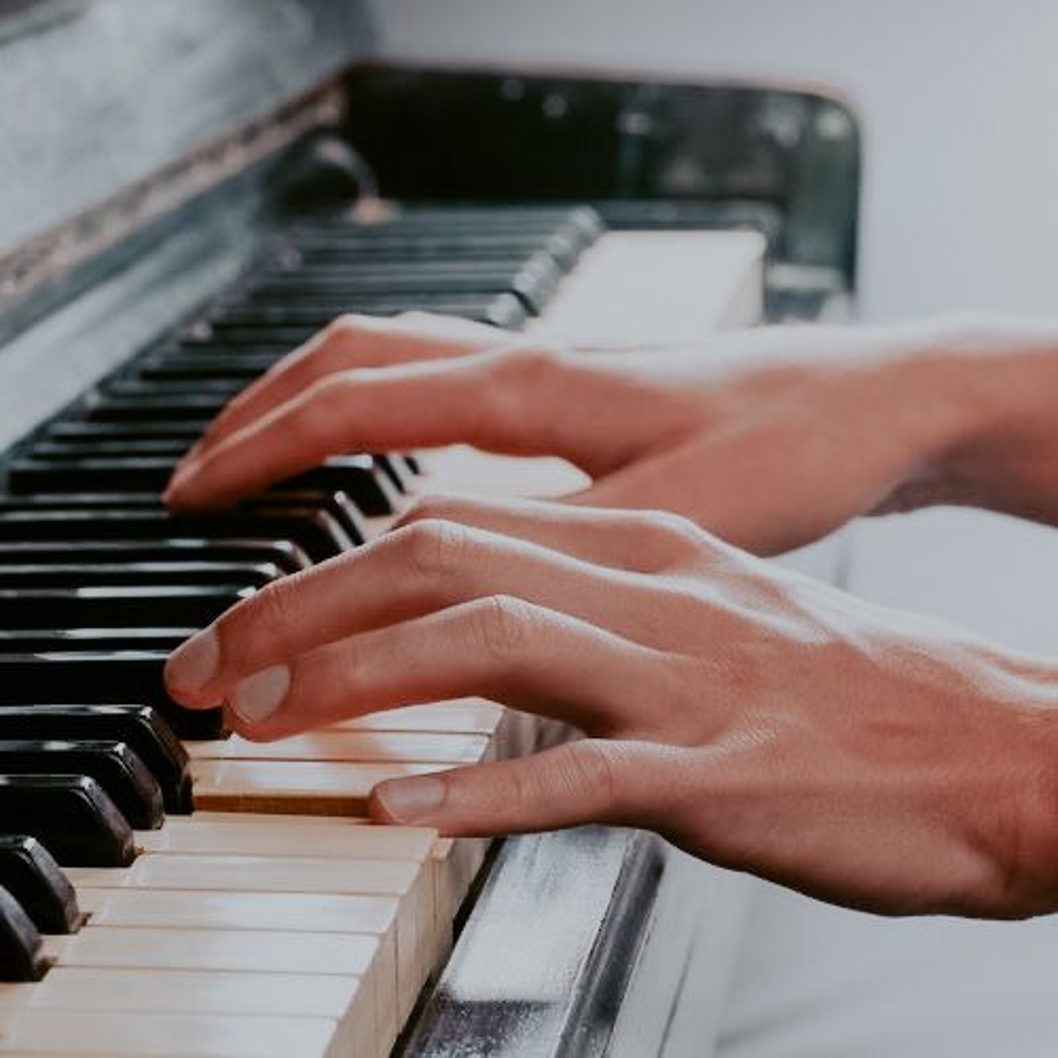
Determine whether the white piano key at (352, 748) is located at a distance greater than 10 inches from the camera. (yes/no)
yes
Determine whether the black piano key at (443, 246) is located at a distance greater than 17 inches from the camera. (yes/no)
yes
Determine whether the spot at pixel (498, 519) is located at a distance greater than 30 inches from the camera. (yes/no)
no
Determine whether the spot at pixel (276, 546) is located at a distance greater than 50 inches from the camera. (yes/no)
no
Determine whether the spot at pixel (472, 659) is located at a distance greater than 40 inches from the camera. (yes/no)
no
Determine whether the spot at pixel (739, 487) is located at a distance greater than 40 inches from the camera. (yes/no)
no
